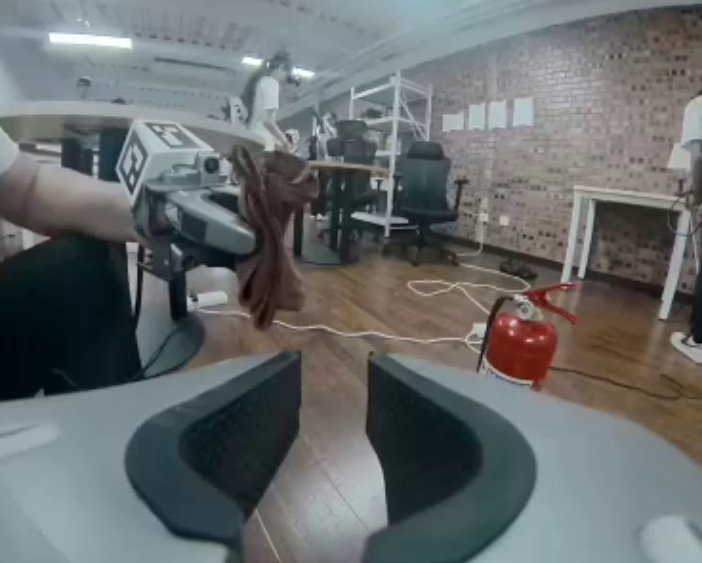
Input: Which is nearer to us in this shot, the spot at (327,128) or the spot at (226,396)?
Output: The spot at (226,396).
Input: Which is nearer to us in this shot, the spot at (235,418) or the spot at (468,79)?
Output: The spot at (235,418).
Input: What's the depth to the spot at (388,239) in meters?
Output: 2.97 meters.
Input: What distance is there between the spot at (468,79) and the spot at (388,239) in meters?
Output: 2.02 meters.
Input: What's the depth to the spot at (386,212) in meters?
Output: 3.06 meters.
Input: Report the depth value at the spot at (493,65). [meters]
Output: 2.28 meters.
